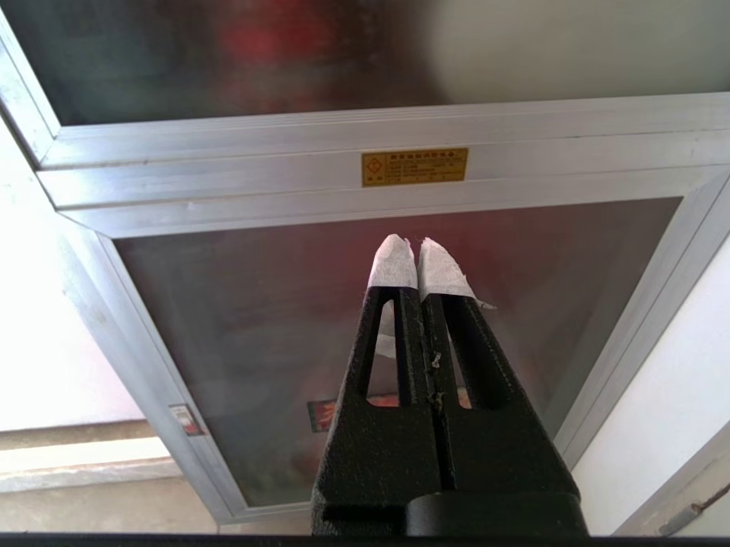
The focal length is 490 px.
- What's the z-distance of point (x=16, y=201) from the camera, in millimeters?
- 435 mm.
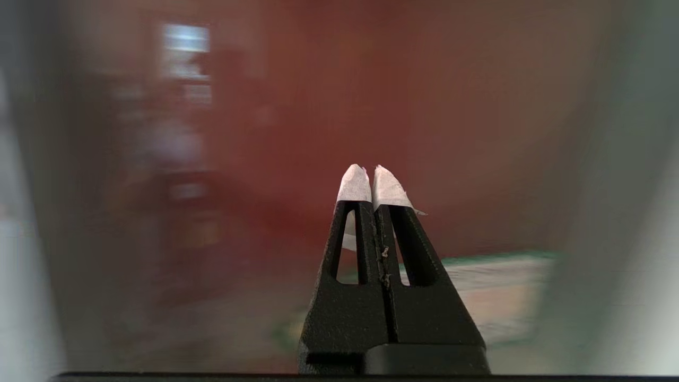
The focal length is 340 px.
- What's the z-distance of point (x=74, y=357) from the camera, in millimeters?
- 297 mm.
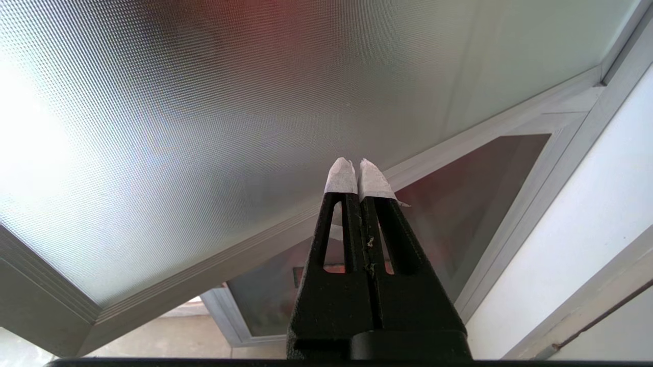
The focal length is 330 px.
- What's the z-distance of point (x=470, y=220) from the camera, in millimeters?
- 658 mm.
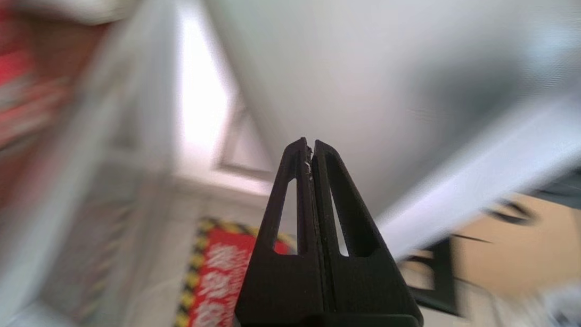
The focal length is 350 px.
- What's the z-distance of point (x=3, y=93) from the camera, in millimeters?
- 309 mm.
